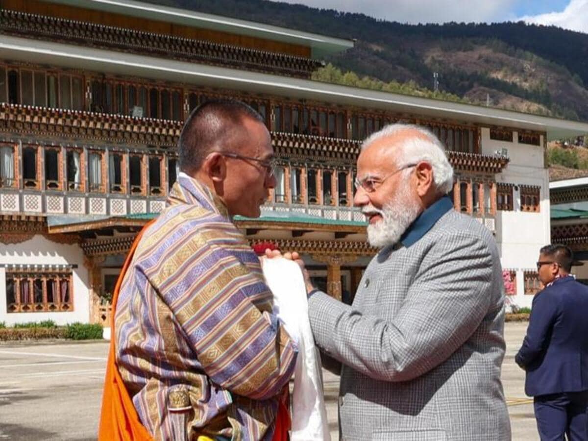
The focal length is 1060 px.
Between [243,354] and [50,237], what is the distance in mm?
35030

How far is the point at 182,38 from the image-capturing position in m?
42.8

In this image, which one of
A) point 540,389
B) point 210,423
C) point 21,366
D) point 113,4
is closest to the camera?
point 210,423

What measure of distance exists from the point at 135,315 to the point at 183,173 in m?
0.53

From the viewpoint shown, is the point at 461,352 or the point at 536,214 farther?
the point at 536,214

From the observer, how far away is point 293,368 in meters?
3.23

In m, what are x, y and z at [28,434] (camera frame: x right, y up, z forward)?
(-2.80, -2.26, 11.24)

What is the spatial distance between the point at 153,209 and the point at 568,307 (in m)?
33.4

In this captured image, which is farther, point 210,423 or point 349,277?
point 349,277

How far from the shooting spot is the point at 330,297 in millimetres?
3600

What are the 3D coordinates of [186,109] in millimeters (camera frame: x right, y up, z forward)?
(-4095, 4246, 40489)

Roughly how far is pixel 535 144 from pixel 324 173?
13.7 meters

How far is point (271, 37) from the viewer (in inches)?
1805

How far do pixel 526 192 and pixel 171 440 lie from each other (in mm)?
51093

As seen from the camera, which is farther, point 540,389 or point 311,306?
point 540,389

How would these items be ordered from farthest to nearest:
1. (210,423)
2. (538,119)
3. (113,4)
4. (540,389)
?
(538,119)
(113,4)
(540,389)
(210,423)

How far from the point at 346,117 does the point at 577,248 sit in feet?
61.9

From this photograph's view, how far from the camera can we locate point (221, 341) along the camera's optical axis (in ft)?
10.0

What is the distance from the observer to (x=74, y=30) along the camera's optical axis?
3988 centimetres

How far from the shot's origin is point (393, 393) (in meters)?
3.53

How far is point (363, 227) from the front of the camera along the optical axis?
42019 mm

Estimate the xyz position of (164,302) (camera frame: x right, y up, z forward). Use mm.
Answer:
(-381, -242, 3138)

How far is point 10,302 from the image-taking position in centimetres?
3578
